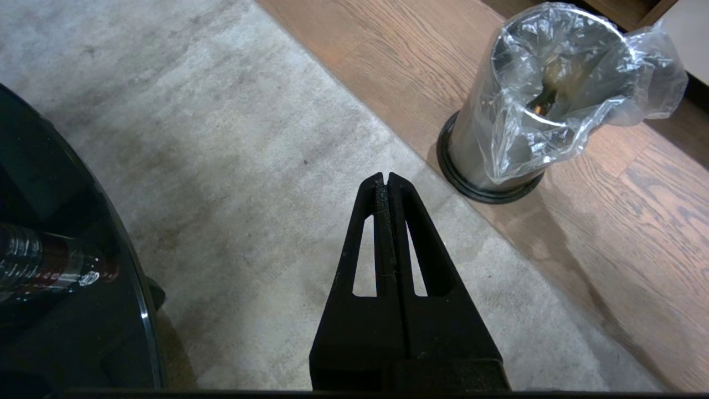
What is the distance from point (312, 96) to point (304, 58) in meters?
0.11

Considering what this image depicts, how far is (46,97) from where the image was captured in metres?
0.86

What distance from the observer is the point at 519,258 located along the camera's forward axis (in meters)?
0.72

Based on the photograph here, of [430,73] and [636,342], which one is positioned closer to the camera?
[636,342]

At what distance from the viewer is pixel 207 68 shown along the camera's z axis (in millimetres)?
872

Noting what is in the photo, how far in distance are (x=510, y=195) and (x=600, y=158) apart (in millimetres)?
233

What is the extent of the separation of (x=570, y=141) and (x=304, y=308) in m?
0.53

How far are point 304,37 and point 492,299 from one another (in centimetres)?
75.2

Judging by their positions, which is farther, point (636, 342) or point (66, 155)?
point (636, 342)

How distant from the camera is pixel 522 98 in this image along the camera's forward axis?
47.3 centimetres

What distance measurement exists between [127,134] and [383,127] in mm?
587

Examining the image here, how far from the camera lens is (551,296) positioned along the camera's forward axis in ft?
2.29

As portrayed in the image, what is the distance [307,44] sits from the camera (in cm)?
89.3

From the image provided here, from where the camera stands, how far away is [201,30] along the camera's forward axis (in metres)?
0.91

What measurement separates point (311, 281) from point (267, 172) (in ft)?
0.84

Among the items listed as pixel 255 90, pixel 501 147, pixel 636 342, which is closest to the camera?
pixel 501 147

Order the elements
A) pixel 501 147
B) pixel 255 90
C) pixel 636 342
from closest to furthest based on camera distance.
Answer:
pixel 501 147, pixel 636 342, pixel 255 90

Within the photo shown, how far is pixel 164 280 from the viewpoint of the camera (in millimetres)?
721

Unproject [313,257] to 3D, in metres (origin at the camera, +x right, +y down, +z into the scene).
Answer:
(-0.079, 0.098, 0.732)

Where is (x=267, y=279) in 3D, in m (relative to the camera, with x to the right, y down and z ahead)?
(-0.169, 0.139, 0.720)

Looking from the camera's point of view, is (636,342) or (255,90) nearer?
(636,342)

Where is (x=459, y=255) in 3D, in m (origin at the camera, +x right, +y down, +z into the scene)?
(0.215, 0.093, 0.723)

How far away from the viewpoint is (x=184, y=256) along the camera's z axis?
735mm
